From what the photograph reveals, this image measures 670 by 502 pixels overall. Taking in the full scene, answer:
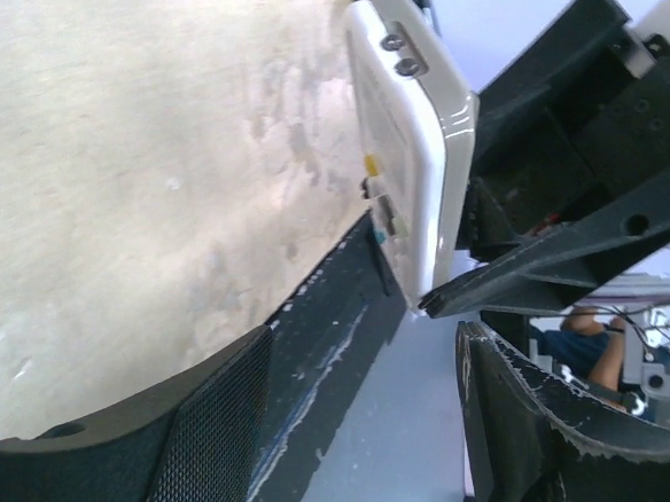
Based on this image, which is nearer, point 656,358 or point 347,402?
point 347,402

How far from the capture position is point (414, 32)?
10.9 cm

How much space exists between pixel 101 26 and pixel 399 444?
0.430 m

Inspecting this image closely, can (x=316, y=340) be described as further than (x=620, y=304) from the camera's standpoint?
No

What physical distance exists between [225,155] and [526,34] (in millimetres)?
552

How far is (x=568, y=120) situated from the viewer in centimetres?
20.8

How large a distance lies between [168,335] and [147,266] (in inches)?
1.32

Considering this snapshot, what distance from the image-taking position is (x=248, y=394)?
0.403 feet

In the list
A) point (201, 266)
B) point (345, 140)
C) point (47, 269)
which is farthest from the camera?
point (345, 140)

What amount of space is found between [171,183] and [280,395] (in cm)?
14.4

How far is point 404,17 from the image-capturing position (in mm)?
112

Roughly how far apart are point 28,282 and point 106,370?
1.83 inches

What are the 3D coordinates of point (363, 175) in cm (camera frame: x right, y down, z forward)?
(2.6, -6.6, 43.6)

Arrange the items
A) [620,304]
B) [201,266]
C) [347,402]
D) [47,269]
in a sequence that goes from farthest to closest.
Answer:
[620,304]
[347,402]
[201,266]
[47,269]

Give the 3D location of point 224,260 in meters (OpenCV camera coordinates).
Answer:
(-0.057, 0.005, 0.269)

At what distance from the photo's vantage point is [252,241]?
29.2cm

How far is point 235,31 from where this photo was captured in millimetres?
281

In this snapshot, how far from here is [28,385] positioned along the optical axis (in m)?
0.178

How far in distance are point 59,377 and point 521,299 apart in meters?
0.176

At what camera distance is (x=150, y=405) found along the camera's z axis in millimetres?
91

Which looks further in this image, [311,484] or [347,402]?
[347,402]

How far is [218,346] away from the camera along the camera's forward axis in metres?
0.265

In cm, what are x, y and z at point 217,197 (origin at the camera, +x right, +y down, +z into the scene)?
(-6.0, -2.8, 26.5)
